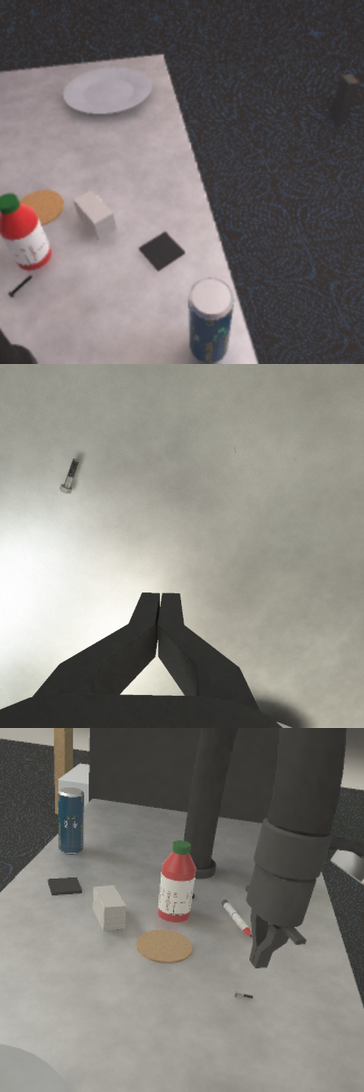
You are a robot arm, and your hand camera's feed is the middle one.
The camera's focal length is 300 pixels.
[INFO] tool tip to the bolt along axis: 10.6 cm
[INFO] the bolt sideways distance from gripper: 7.5 cm to the left
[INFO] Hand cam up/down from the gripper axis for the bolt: up
